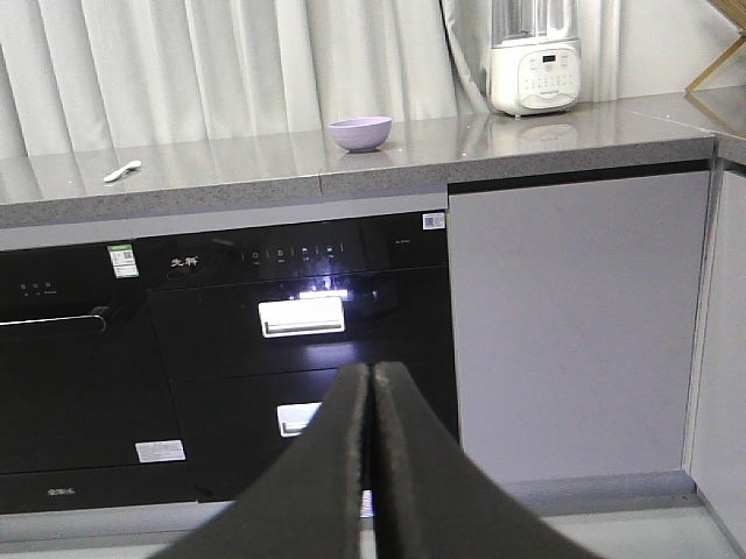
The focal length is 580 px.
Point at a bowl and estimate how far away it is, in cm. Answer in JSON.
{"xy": [356, 134], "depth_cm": 114.9}
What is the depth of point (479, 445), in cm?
123.6
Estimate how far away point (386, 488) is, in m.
0.086
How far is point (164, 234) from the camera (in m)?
1.078
